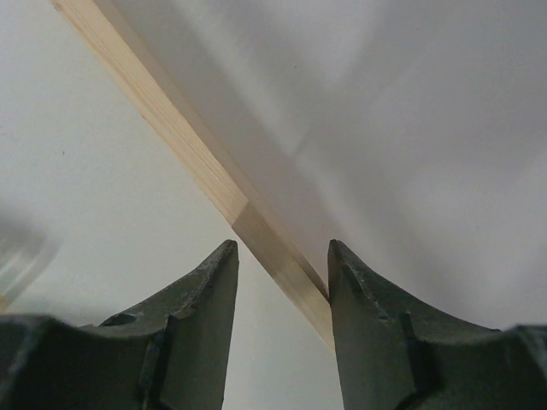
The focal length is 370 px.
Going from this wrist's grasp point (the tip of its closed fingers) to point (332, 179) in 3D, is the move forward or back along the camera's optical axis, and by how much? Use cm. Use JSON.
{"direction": "forward", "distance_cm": 2.3}

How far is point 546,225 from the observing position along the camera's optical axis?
0.181 meters

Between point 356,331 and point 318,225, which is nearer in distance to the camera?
point 356,331

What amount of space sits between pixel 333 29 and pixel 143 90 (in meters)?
0.086

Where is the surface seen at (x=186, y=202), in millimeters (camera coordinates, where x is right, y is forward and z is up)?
(-40, 172, 1)

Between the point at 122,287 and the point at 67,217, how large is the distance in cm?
4.1

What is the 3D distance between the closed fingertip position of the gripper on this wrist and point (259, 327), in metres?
0.060

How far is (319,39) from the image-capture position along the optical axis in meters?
0.158

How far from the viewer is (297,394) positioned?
197 mm

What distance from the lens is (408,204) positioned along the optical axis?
0.579 ft

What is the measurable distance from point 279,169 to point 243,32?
0.061 meters

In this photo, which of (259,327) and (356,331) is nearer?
(356,331)

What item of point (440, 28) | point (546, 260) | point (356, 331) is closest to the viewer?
point (356, 331)

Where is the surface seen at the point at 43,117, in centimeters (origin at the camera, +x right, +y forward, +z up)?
(-9.9, 16.1, 3.8)

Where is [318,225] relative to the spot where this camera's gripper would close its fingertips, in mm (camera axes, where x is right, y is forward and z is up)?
(18, 28, 7)

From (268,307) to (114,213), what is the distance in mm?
86

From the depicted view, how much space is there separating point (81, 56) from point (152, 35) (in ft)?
0.103

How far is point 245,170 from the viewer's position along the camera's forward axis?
17.0 cm

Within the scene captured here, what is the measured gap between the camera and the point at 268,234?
0.135 meters

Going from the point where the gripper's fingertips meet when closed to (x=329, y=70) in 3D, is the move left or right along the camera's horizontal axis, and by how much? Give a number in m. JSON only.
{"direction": "right", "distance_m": 0.021}

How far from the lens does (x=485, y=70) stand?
16.3 cm

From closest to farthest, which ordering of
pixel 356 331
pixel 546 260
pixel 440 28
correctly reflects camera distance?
pixel 356 331 → pixel 440 28 → pixel 546 260

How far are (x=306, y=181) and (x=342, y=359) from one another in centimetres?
8.7

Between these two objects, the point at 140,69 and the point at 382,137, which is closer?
the point at 140,69

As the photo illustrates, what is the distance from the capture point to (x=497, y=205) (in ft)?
0.584

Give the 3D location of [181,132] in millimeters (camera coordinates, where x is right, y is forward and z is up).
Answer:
(-31, 125, 24)

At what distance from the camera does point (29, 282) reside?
176 millimetres
